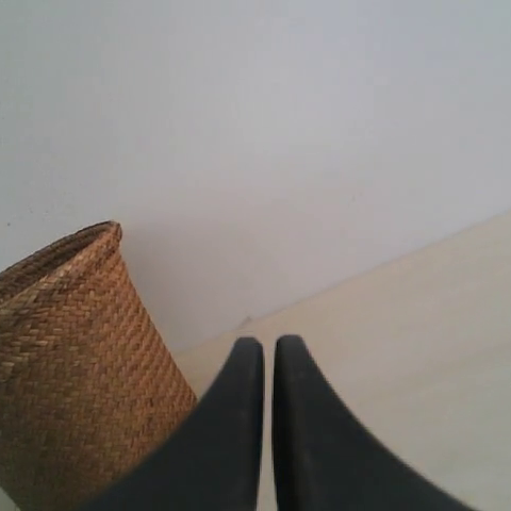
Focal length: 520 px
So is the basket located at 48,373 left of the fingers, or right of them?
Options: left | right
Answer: left
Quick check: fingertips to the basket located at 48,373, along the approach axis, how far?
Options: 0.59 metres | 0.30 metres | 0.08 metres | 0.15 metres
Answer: 0.30 metres
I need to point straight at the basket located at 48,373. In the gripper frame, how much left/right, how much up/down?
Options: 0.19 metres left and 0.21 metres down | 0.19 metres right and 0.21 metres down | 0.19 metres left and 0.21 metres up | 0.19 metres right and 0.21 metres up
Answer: 0.19 metres left and 0.21 metres down
